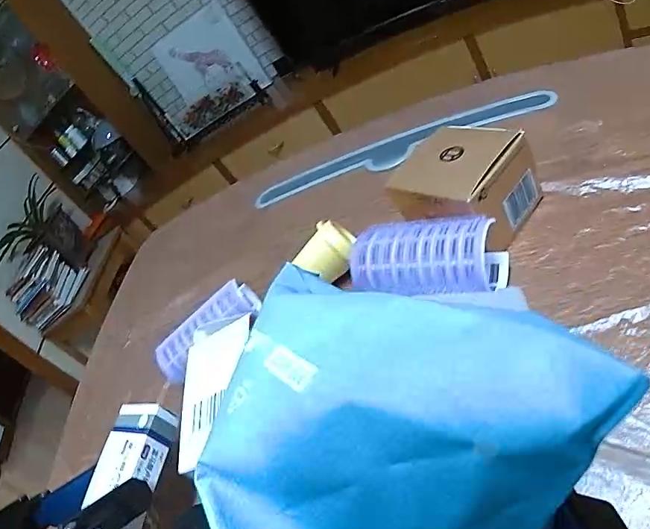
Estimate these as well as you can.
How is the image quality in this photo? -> Slightly soft and grainy, with a tilted view.
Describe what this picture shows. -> A brown table holds a blue bag, a small cardboard box, purple hair rollers, a yellow object and white boxes, with wooden cabinets, a plant and books in the background.
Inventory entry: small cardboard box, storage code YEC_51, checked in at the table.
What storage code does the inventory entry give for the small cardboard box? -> YEC_51
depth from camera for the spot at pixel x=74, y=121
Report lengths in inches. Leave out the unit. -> 79.5
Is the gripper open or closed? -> The gripper looks open, with its dark jaws spread apart at the bottom edge of the photo.
